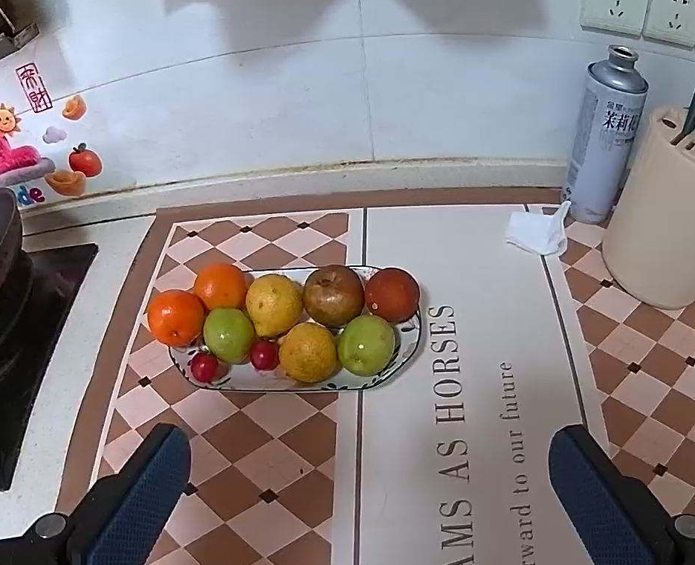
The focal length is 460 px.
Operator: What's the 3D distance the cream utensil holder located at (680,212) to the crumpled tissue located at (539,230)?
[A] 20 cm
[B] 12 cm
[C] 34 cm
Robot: [A] 20 cm
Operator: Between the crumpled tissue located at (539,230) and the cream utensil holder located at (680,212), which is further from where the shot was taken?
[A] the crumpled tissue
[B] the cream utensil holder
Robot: [A] the crumpled tissue
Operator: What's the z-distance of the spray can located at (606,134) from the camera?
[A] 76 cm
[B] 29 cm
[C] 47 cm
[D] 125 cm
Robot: [C] 47 cm
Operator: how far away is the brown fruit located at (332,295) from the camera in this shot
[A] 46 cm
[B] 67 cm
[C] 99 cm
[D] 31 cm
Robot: [A] 46 cm
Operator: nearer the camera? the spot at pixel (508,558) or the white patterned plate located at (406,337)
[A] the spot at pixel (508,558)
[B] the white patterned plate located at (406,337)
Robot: [A] the spot at pixel (508,558)
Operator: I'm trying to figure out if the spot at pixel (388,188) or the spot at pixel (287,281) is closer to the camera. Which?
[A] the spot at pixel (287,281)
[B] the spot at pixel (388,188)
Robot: [A] the spot at pixel (287,281)
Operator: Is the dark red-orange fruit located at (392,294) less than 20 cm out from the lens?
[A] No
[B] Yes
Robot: [A] No
